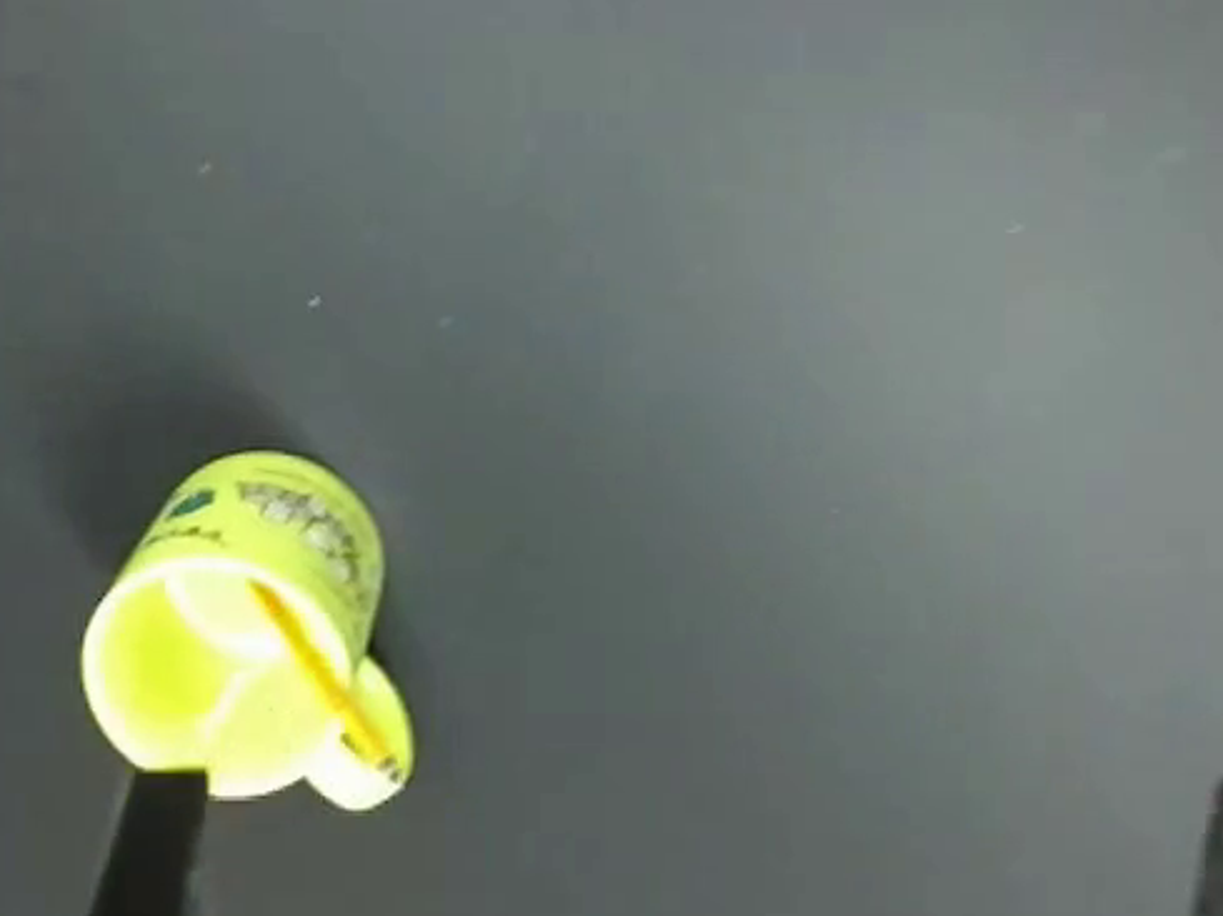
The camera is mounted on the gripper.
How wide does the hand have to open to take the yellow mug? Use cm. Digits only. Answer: 8.9
